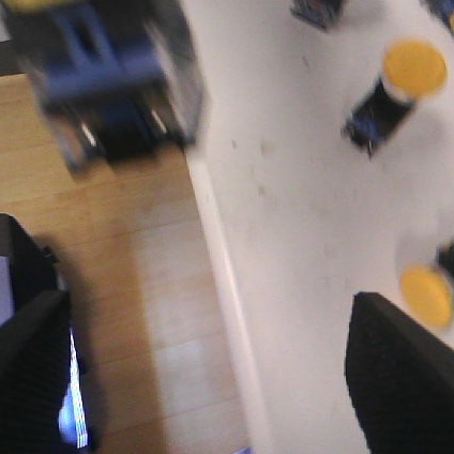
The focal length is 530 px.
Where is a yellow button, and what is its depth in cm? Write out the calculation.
Pixel: (413, 65)
Edges: (388, 49), (441, 85)
Size in the image = √((441 − 388)² + (85 − 49)²) = 64 px
Actual size ≈ 3.9 cm
Depth = focal length × actual size ÷ size in the image = 530 × 3.9 ÷ 64 = 32.3 cm
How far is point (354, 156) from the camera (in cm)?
37.9
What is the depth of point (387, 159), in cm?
38.0
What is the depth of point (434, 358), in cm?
8.6
